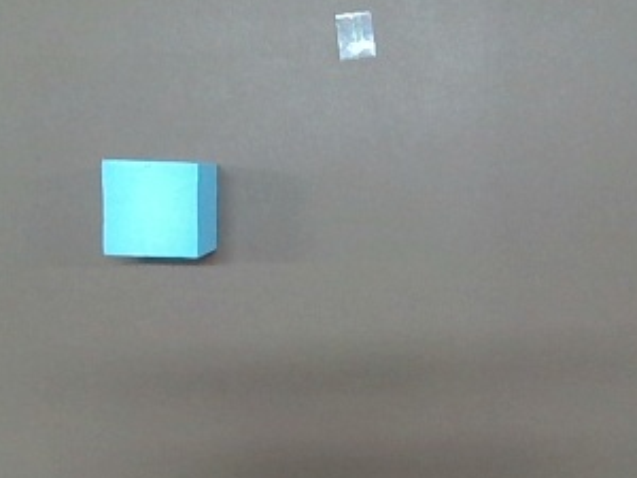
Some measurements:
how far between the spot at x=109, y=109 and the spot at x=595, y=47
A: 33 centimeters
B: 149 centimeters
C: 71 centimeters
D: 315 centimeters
A
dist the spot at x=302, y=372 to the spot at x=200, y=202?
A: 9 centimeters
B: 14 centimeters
B
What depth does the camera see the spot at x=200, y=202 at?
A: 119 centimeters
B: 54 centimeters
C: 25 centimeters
B
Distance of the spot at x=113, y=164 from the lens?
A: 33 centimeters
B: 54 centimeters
B
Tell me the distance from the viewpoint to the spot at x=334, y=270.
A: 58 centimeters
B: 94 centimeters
A
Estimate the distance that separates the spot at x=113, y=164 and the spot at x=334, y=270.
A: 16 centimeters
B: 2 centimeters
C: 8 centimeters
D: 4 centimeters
A
